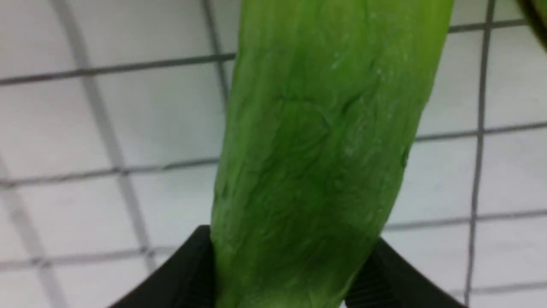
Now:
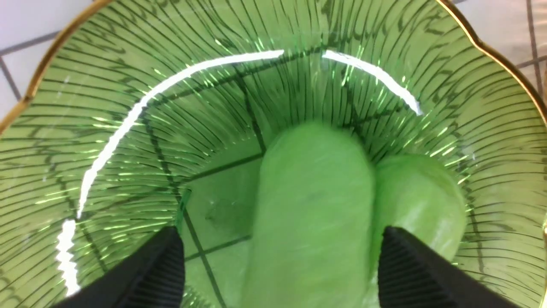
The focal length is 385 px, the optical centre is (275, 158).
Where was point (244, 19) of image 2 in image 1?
out of view
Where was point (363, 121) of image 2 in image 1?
out of view
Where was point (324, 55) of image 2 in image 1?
out of view
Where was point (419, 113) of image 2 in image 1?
out of view
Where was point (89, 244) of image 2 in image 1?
out of view
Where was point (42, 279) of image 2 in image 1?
out of view
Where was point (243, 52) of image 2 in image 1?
out of view
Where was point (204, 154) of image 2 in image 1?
out of view
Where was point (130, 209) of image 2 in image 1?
out of view
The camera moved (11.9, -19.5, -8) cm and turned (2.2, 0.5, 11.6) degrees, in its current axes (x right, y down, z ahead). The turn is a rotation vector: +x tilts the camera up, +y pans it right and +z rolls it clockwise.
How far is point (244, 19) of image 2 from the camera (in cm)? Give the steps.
Same point in image 1: out of view, so can't triangulate
Estimated depth ≈ 15.7 cm
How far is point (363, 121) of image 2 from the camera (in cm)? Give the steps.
Same point in image 1: out of view, so can't triangulate
Estimated depth ≈ 18.1 cm
